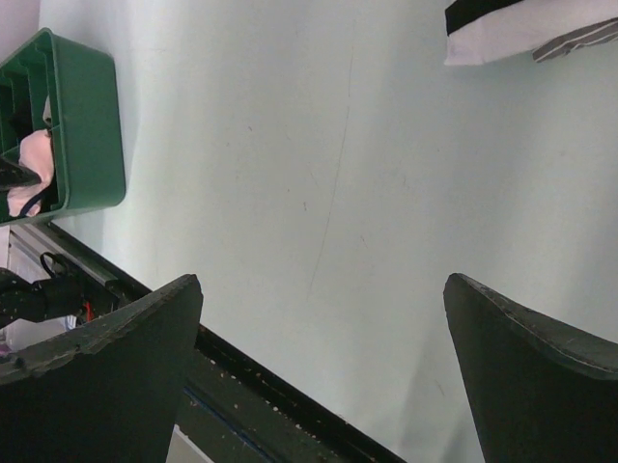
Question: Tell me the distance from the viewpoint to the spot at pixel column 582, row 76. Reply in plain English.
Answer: 26.6 centimeters, roughly.

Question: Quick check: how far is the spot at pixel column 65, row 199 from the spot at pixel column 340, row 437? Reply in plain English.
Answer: That's roughly 44.8 centimeters.

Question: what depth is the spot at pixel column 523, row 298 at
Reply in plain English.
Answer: Somewhere near 29.6 centimeters.

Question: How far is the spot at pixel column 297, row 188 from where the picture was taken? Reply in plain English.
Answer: Roughly 41.5 centimeters.

